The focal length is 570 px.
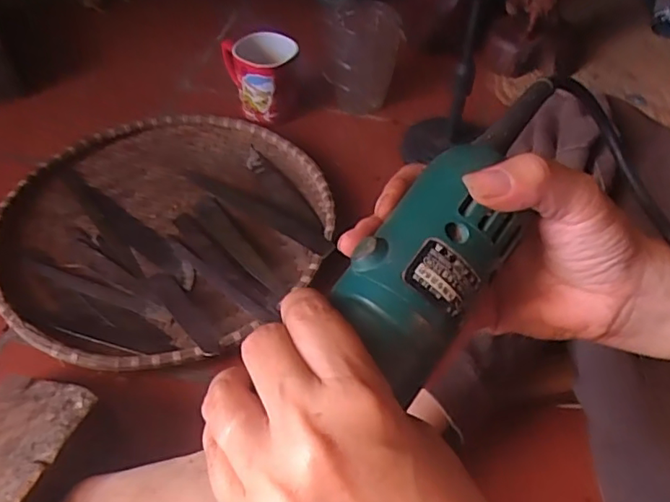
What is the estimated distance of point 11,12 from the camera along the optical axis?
2.959ft

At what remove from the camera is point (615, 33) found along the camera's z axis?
2.916 ft

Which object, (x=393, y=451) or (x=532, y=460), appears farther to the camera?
(x=532, y=460)

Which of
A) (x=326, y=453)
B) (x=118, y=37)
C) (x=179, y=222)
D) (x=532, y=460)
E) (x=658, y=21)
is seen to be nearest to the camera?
(x=326, y=453)

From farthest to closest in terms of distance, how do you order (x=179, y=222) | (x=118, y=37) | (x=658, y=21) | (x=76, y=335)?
(x=118, y=37) > (x=658, y=21) > (x=179, y=222) > (x=76, y=335)

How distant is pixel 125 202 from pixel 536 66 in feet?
1.883

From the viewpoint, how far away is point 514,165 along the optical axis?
0.221 m

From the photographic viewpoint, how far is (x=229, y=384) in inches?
7.93

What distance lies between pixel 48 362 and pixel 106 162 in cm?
28.0

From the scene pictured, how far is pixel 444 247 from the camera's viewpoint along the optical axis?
221mm

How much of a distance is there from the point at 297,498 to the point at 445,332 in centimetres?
8.7

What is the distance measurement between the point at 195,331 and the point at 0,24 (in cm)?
70.5

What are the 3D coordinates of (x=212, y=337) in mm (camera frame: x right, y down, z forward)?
(-109, 77, 510)

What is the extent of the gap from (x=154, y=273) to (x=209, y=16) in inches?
25.58

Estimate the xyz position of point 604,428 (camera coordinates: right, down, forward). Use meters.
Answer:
(0.187, 0.123, 0.396)

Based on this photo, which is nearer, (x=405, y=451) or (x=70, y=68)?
(x=405, y=451)

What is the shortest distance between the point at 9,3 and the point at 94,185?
17.92 inches

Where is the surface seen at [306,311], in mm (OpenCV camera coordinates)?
(-10, 22, 205)

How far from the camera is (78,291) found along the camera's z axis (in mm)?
558

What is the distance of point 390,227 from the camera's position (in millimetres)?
239

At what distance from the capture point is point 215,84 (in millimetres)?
991

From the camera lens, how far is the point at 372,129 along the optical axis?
31.68 inches

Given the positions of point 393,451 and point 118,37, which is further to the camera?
point 118,37
